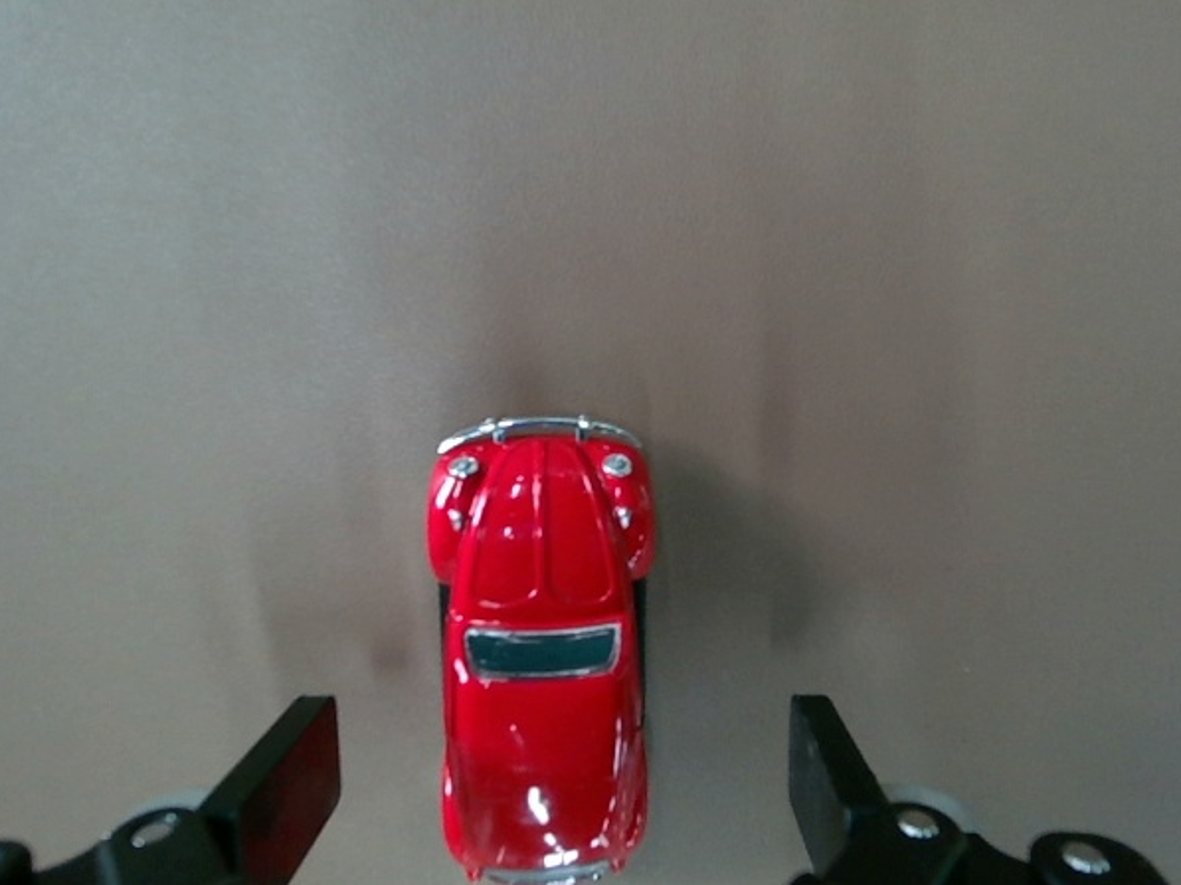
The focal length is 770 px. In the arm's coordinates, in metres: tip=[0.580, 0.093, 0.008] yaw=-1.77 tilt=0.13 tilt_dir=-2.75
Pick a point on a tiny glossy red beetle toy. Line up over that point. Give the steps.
Tiny glossy red beetle toy: at (543, 654)
Where the gripper would land: (565, 712)
Offset right in the picture ≈ -0.003 m
Offset up in the picture ≈ 0.026 m
Picture right, in the arm's axes = (cos(yaw), sin(yaw)) = (cos(-1.77), sin(-1.77)) = (-0.198, -0.980)
Picture up, in the arm's axes = (-sin(yaw), cos(yaw)) = (0.980, -0.198)
Move = offset right × picture right + offset up × picture up = -0.003 × (-0.198, -0.980) + 0.026 × (0.980, -0.198) = (0.026, -0.002) m
New position = tip + move = (0.580, 0.093) + (0.026, -0.002) = (0.606, 0.091) m
Length of the move = √(0.026² + (-0.002)²) = 0.026 m
Lined up already (within 0.02 m)? 0.026 ≥ 0.02, so no
